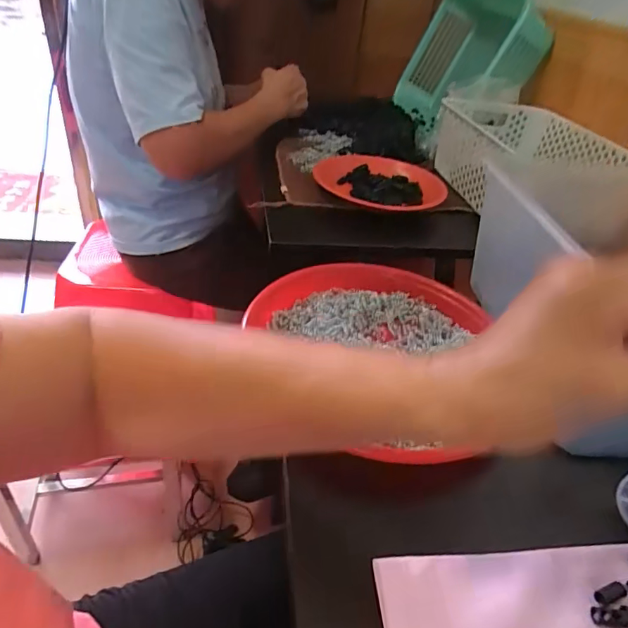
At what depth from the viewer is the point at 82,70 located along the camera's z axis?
0.809 m

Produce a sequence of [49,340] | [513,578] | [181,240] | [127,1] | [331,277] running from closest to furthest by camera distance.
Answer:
1. [49,340]
2. [513,578]
3. [331,277]
4. [127,1]
5. [181,240]

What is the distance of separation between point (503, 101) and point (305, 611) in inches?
32.86

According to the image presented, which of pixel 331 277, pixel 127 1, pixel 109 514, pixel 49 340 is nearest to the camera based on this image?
pixel 49 340

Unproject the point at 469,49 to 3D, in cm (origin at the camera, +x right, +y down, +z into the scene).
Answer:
(39.4, -66.8, 119.9)

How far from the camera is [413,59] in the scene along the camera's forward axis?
46.24 inches

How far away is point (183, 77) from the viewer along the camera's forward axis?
2.218ft

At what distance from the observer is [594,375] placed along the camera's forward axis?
0.593 ft

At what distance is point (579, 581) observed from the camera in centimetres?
28.6

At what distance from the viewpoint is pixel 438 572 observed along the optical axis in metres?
0.281

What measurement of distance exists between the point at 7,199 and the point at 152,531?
182.8 centimetres

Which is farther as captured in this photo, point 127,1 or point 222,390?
point 127,1

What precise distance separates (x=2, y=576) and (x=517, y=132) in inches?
36.46

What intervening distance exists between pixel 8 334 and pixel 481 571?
299 millimetres

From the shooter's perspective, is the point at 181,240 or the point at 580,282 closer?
the point at 580,282

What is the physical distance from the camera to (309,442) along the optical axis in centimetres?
25.6

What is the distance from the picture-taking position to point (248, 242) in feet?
2.927

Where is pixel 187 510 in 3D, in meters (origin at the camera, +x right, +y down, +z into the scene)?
(-0.251, 0.391, 0.942)

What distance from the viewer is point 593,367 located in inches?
7.14

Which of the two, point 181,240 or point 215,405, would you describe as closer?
point 215,405

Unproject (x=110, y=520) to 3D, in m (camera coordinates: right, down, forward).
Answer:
(-0.454, 0.460, 1.057)

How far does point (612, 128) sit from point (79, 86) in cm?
91.5

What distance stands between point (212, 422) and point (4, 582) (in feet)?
0.360
